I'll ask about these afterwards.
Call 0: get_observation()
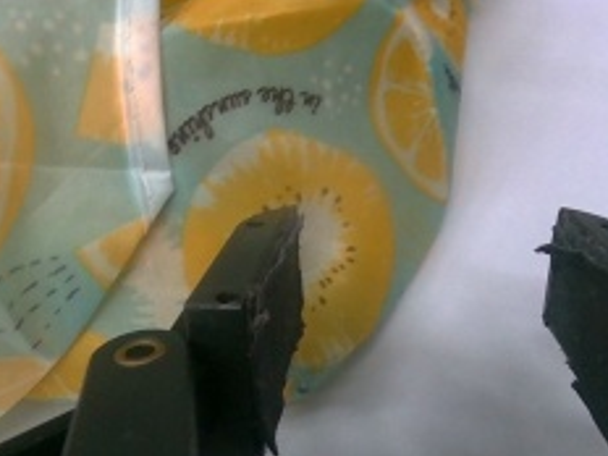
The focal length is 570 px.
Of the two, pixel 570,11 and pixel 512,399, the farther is pixel 570,11.
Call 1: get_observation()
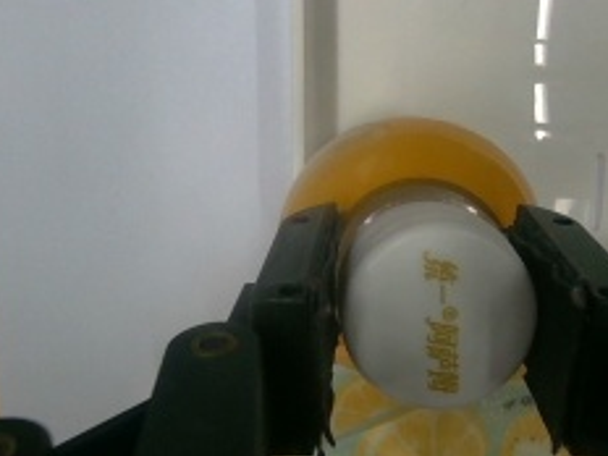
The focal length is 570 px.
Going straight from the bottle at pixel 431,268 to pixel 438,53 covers 17.6 cm.
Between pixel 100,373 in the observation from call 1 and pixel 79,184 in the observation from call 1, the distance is 8.7 cm.
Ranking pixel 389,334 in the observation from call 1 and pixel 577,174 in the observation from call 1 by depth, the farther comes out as pixel 577,174 in the observation from call 1.
